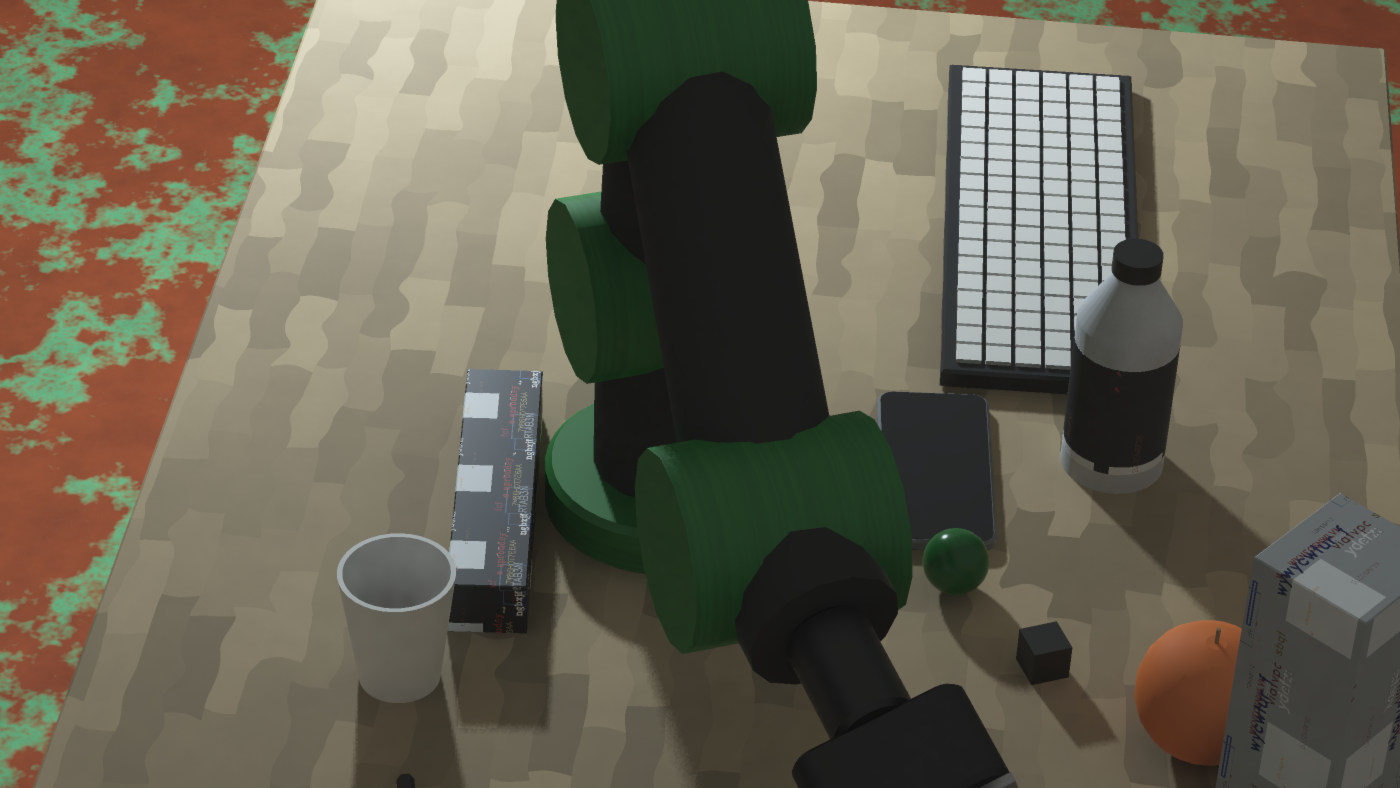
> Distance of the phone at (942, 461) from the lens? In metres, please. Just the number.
2.24
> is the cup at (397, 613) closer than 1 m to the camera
nope
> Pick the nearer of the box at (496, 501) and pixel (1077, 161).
box at (496, 501)
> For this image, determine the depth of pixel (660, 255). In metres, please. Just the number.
1.93
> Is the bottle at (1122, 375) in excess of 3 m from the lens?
nope
